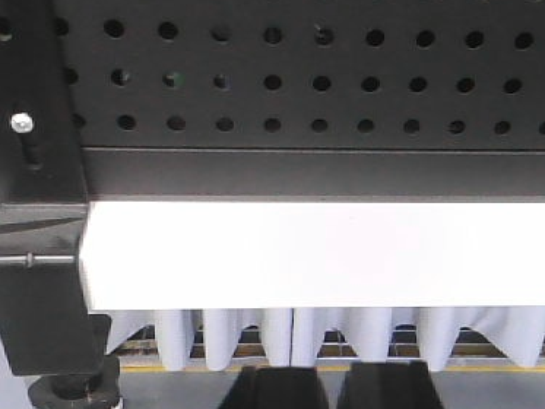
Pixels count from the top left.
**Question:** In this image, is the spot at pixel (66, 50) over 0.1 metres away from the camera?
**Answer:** Yes

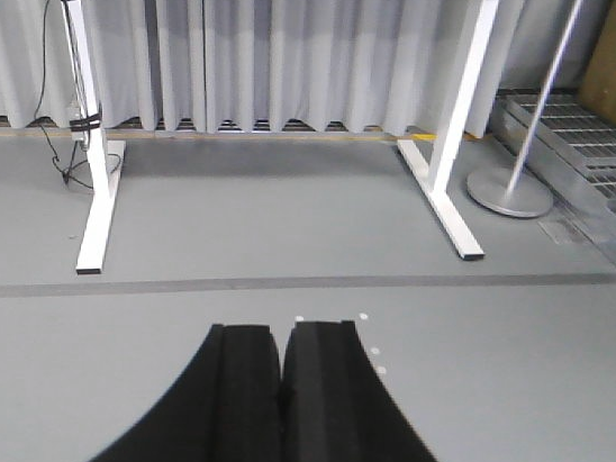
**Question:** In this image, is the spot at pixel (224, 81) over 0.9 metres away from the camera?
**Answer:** Yes

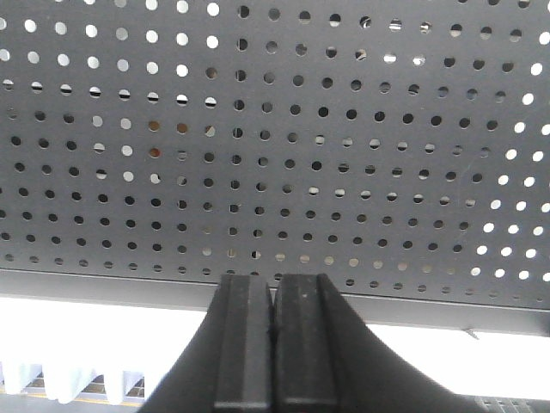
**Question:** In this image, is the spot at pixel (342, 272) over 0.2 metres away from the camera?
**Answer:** Yes

